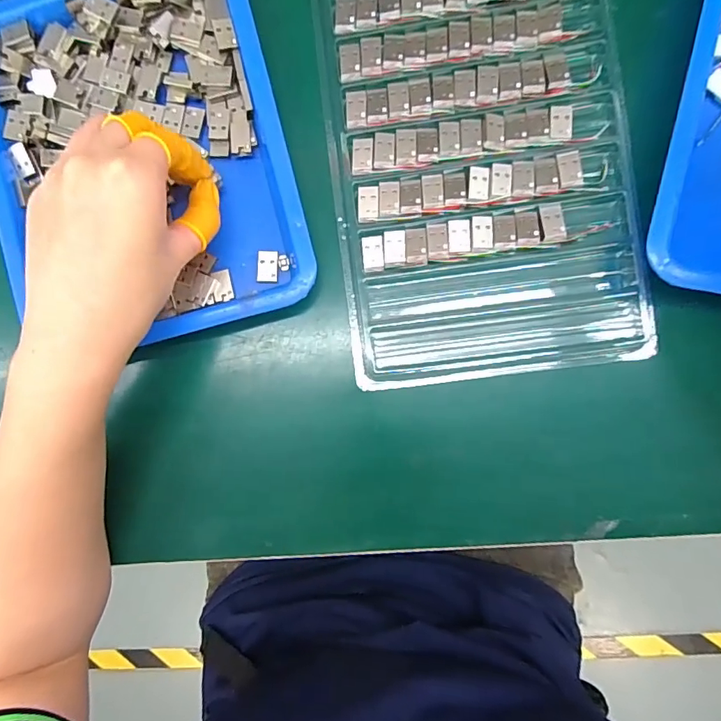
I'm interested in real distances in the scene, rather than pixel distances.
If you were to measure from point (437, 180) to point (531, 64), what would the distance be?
0.082 metres

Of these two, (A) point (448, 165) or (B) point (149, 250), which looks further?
(A) point (448, 165)

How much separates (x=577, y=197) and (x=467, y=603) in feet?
0.994

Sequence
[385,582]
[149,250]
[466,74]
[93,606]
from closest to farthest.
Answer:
[149,250], [93,606], [466,74], [385,582]

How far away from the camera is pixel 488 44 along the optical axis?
0.291 metres

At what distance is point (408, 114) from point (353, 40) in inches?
2.16

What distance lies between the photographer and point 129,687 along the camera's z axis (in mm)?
985

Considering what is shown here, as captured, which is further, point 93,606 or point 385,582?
point 385,582

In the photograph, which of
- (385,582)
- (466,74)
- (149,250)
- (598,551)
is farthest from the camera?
(598,551)

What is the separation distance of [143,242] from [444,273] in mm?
163

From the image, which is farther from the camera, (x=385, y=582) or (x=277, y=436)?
(x=385, y=582)

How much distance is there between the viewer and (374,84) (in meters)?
0.290

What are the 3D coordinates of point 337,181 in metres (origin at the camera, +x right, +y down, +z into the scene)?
(-0.016, -0.105, 0.291)

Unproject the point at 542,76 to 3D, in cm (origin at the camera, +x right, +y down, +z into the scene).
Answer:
(9.8, -15.7, 29.0)

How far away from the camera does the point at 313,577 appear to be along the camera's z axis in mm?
413

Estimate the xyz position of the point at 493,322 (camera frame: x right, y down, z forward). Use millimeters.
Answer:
(74, -21, 289)

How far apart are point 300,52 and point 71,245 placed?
0.625ft

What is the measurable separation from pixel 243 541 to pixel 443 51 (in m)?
0.306

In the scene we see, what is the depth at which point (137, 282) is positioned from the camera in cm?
21.0

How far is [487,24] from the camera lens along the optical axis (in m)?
0.291

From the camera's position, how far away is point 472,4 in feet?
0.960

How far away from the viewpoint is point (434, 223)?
285 mm

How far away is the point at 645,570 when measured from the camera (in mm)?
1025
